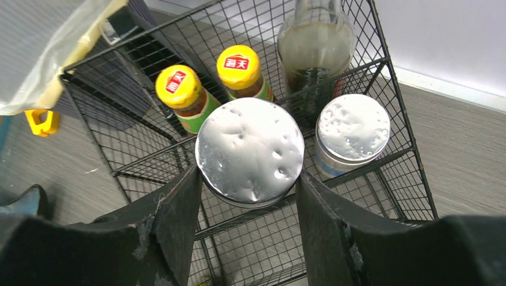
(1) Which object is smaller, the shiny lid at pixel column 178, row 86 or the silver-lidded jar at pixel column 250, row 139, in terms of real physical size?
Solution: the shiny lid
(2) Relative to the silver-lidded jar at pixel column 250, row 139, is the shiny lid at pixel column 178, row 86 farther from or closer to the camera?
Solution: farther
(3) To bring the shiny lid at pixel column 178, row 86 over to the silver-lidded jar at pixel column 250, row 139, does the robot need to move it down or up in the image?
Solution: down
